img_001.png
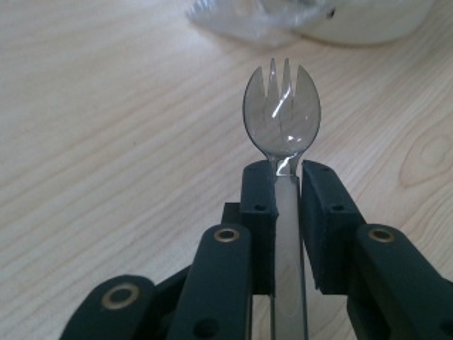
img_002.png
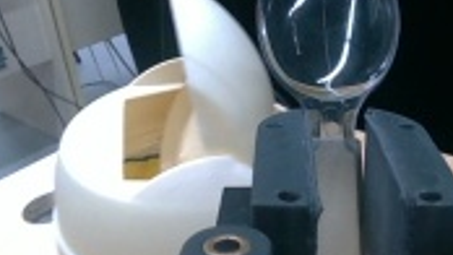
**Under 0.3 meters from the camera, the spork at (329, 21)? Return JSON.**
{"result": true}

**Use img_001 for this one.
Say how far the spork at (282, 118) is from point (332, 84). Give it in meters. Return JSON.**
{"result_m": 0.089}

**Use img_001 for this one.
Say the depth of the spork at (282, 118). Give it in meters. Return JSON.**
{"result_m": 0.119}

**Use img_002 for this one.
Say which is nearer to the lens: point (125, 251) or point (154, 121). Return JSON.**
{"result": "point (125, 251)"}

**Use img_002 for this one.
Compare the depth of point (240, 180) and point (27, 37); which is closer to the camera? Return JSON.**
{"result": "point (240, 180)"}

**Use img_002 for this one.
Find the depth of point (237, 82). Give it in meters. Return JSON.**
{"result_m": 0.198}

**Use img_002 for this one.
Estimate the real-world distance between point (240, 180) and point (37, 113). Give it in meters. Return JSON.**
{"result_m": 1.697}

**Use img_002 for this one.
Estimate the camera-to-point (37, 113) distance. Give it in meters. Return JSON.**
{"result_m": 1.792}

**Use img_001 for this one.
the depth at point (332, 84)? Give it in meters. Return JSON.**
{"result_m": 0.187}

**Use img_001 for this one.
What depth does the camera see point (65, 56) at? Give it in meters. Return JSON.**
{"result_m": 0.206}

